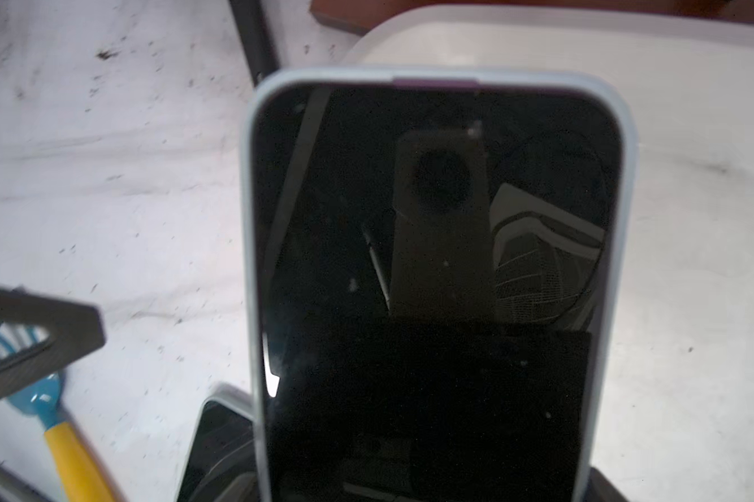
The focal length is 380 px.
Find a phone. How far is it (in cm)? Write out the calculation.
Location: (391, 411)
Edges: (252, 344), (606, 344)
Apparent size = 606 - 252 = 354 px
Actual size ≈ 7.6 cm
Distance = focal length · actual size / apparent size = 380 · 7.6 / 354 = 8.2 cm
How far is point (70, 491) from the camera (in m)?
0.313
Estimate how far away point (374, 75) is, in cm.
7.0
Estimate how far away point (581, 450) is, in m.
0.083
